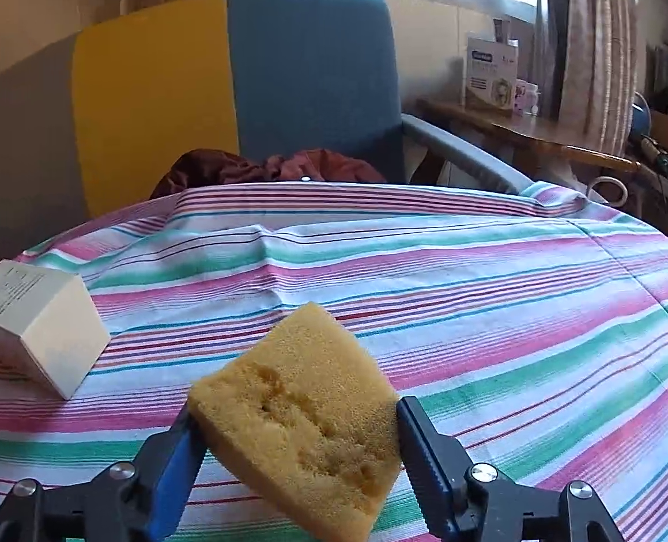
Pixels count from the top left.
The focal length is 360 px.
(1) Give me the range from the camera to the spot at pixel (x=464, y=402). (Unit: inches) Answer in JSON.
Solution: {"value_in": 6.1}
(2) Which of the spot at pixel (x=16, y=428) and the spot at pixel (x=596, y=371) is the camera farther from? Answer in JSON.
Solution: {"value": "spot at pixel (x=596, y=371)"}
(3) Give me the depth of the spot at pixel (x=155, y=313). (Unit: inches) Answer in JSON.
Solution: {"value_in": 7.9}
(4) Report the depth value at the spot at pixel (x=442, y=100). (Unit: inches) Answer in JSON.
Solution: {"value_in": 41.6}
(5) Judge whether the spot at pixel (x=361, y=342) lies more than 10 in away from the camera. Answer in JSON.
Solution: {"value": false}
